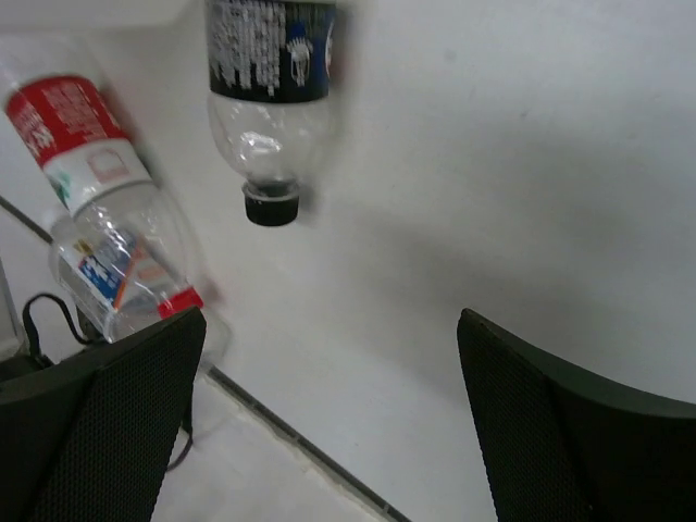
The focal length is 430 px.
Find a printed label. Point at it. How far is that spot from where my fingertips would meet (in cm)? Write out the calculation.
Where the fingertips would meet: at (330, 315), depth ≈ 14.9 cm
Printed label: at (269, 48), depth ≈ 17.1 cm
Forward = object depth - fingertip depth = 17.1 - 14.9 = 2.2 cm
Right of the fingertips ≈ -2.6 cm
Down from the fingertips ≈ -10.5 cm
Straight-line distance = √(forward² + right² + down²) = √(2.2² + (-2.6)² + (-10.5)²) = 11.0 cm
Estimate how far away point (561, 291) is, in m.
0.194
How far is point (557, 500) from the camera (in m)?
0.078
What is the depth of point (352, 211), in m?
0.240
